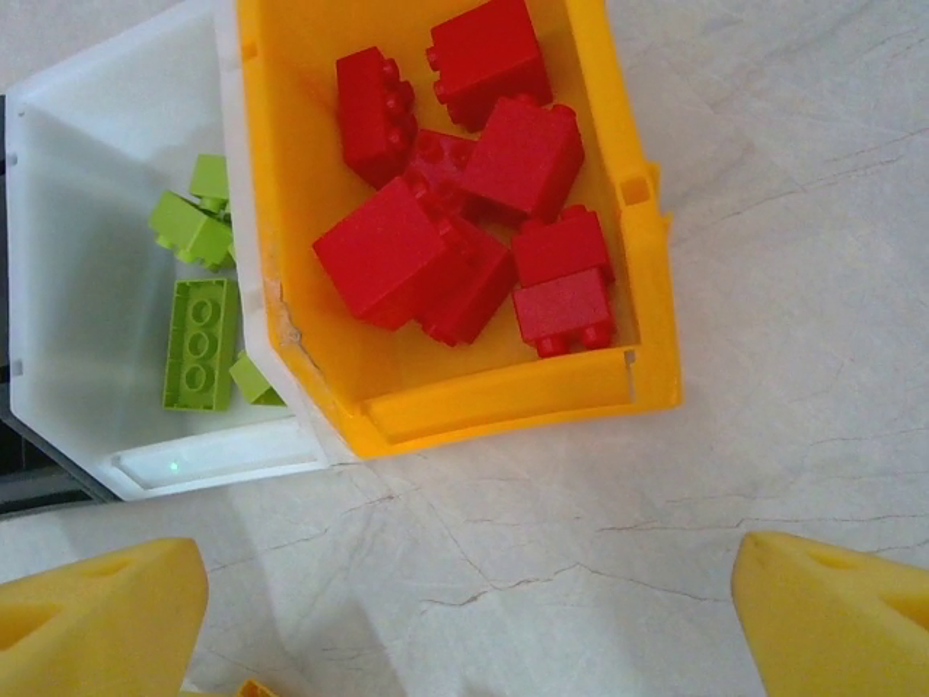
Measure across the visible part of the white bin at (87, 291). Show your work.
Real size ≈ 18.4 cm
Edges: (79, 54), (181, 491)
Size in the image = √((181 − 79)² + (491 − 54)²) = 449 px
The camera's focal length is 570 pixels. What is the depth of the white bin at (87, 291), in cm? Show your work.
Distance from the camera = focal length × real size / size in the image = 570 × 18.4 / 449 = 23.4 cm
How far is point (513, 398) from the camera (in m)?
0.193
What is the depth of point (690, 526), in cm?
20.7
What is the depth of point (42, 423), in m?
0.220
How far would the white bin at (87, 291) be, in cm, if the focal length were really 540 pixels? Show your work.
Distance from the camera = focal length × real size / size in the image = 540 × 18.4 / 449 = 22.1 cm
